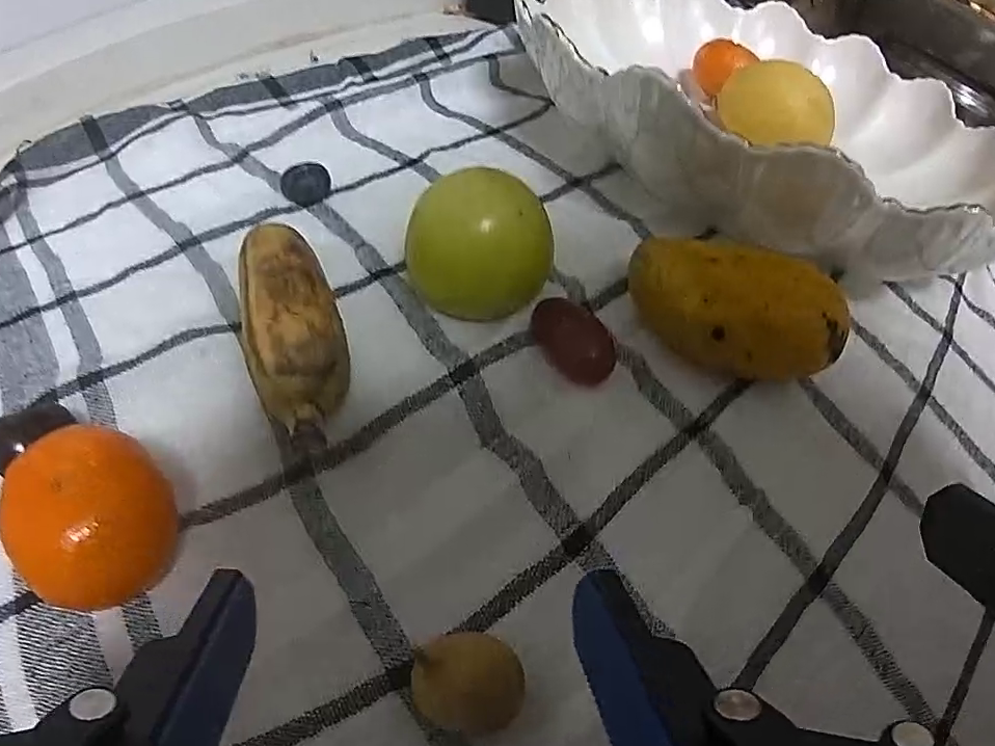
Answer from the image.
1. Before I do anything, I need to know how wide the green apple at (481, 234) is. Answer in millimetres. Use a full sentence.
The real width of the green apple at (481, 234) is roughly 46 millimetres.
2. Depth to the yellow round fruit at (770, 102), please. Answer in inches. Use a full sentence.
The yellow round fruit at (770, 102) lies at roughly 9.8 inches from the camera.
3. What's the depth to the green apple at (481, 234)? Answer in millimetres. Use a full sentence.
Relative to the camera, the green apple at (481, 234) sits at a depth of 184 millimetres.
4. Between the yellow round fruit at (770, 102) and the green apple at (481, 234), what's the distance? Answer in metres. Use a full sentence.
The estimated distance from the green apple at (481, 234) to the yellow round fruit at (770, 102) is 0.193 metres.
